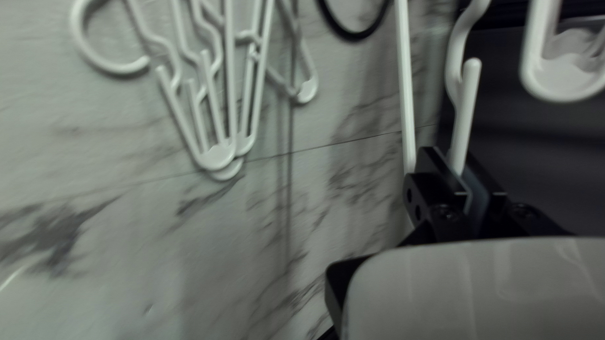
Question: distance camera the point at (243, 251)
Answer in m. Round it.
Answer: 0.33m

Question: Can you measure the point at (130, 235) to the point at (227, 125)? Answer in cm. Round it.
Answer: 11cm

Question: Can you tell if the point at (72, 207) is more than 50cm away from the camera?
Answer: no

